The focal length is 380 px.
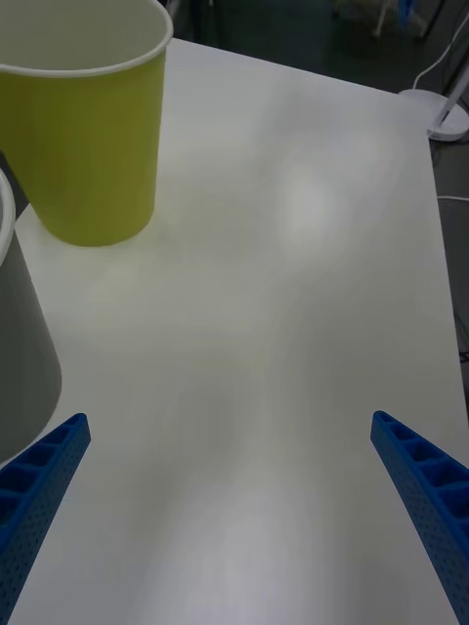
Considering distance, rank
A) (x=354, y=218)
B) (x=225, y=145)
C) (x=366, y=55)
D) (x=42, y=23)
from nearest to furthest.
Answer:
1. (x=42, y=23)
2. (x=354, y=218)
3. (x=225, y=145)
4. (x=366, y=55)

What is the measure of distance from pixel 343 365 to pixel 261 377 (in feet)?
0.339

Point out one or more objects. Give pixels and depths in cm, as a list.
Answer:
- gray bin [21,342]: 26.3 cm
- green bin [87,127]: 34.8 cm

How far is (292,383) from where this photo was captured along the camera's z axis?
438mm

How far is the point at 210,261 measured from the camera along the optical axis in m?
0.515

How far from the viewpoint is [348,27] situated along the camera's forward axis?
305.3cm

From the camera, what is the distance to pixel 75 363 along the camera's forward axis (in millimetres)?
414

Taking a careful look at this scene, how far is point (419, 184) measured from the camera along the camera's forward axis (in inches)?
26.86

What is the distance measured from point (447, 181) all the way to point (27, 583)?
237.7 centimetres

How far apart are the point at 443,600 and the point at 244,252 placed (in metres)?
0.430

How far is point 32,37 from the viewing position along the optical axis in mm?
422

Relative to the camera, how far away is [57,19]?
421mm

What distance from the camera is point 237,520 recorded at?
1.167ft

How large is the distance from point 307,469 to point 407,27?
401.4 cm

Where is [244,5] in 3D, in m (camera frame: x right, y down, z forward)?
(0.093, -2.487, 3.054)

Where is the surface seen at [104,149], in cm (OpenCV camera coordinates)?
(-12.8, -16.3, 37.7)

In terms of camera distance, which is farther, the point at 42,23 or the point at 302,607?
the point at 42,23

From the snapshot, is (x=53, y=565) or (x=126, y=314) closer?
(x=53, y=565)
